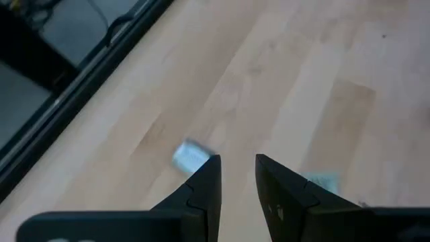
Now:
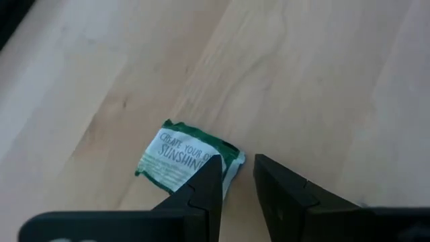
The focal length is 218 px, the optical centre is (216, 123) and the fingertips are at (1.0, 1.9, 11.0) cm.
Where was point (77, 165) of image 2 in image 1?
[134, 162]
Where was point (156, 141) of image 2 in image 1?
[179, 147]
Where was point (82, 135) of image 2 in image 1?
[139, 143]
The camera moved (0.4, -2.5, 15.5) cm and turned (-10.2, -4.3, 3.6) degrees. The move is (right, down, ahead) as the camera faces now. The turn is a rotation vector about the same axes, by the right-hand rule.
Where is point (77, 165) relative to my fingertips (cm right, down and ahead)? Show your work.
In image 1: (134, 162)
Lens distortion: small
With the camera's turn undone = (134, 162) rotated by (10.2, 4.3, -3.6) degrees = (155, 127)
Disparity in x = 155 - 77 = 78 px
Pixels from centre = 155 - 216 = -61 px
Depth = (focal length × move right - pixels from centre × move ahead) / disparity = (218 × 0.4 - (-61) × 15.5) / 78 = (87.2 - (-945.5)) / 78 = 1032.7 / 78 = 13.2 cm
Right of the camera = (x - centre x) × depth / focal length = (77 - 216) × 13.2 / 218 = -8.4 cm
Down from the camera = (y - centre y) × depth / focal length = (165 - 123) × 13.2 / 218 = 2.5 cm
Offset = (right, down, depth) - fingertips = (-8.4, 2.5, 13.2) - (1.0, 1.9, 11.0) = (-9.4, 0.6, 2.2) cm
Is that point where the fingertips would close? no
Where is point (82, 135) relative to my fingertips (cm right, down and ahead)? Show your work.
In image 1: (139, 143)
Lens distortion: small
With the camera's turn undone = (139, 143) rotated by (10.2, 4.3, -3.6) degrees = (157, 108)
Disparity in x = 157 - 82 = 75 px
Pixels from centre = 157 - 216 = -59 px
Depth = (focal length × move right - pixels from centre × move ahead) / disparity = (218 × 0.4 - (-59) × 15.5) / 75 = (87.2 - (-914.5)) / 75 = 1001.7 / 75 = 13.4 cm
Right of the camera = (x - centre x) × depth / focal length = (82 - 216) × 13.4 / 218 = -8.2 cm
Down from the camera = (y - centre y) × depth / focal length = (135 - 123) × 13.4 / 218 = 0.7 cm
Offset = (right, down, depth) - fingertips = (-8.2, 0.7, 13.4) - (1.0, 1.9, 11.0) = (-9.2, -1.2, 2.4) cm
Is that point where the fingertips would close? no
